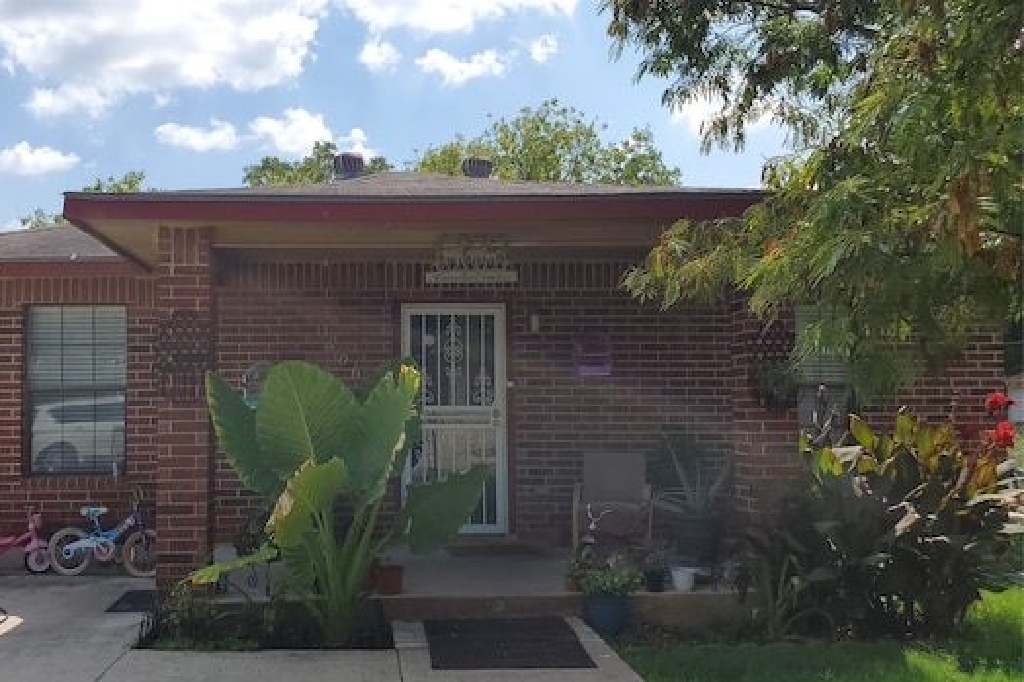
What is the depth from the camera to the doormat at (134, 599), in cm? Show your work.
Edges: (109, 605), (155, 605)
Actual span across the line of sight ≈ 33.9 cm
Apparent span = 155 - 109 = 46 px
Focal length ≈ 910 px
Distance from the camera = focal length * actual span / apparent span = 910 * 33.9 / 46 = 670.6 cm
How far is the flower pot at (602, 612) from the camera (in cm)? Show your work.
Edges: (582, 614), (629, 614)
Actual span across the line of sight ≈ 28.9 cm
Apparent span = 629 - 582 = 47 px
Distance from the camera = focal length * actual span / apparent span = 910 * 28.9 / 47 = 559.6 cm
